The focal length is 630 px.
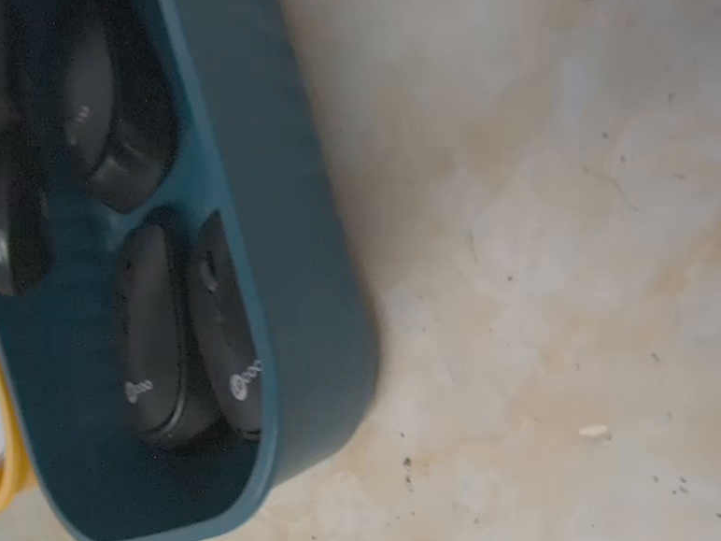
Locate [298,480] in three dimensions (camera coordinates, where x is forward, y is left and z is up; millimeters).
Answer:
(258, 26, -84)

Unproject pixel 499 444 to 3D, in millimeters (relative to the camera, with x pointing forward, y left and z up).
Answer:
(198, -45, -54)

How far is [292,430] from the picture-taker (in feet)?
0.57

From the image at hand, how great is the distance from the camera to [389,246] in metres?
0.22

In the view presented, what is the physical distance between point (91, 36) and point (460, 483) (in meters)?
0.22

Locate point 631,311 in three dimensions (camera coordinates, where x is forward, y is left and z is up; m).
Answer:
(0.172, -0.075, -0.011)

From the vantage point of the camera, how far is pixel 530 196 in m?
0.19

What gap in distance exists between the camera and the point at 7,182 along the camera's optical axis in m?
0.19

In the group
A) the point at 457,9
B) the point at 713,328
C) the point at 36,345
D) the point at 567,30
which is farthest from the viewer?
the point at 36,345

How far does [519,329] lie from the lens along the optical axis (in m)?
0.19

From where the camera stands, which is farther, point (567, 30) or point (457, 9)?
point (457, 9)

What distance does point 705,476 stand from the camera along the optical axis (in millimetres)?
160

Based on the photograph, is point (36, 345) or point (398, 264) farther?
point (36, 345)

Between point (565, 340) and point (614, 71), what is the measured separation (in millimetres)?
69

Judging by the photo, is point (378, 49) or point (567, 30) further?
point (378, 49)

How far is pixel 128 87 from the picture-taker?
10.68 inches

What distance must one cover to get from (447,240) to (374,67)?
0.06 metres

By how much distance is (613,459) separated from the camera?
17.5 centimetres

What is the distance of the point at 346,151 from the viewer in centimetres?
23.2

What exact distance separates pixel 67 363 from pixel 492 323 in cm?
18.9

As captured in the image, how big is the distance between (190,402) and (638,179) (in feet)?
0.60

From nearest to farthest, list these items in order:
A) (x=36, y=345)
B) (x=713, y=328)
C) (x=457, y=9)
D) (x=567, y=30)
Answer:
1. (x=713, y=328)
2. (x=567, y=30)
3. (x=457, y=9)
4. (x=36, y=345)

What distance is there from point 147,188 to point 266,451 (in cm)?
15.4
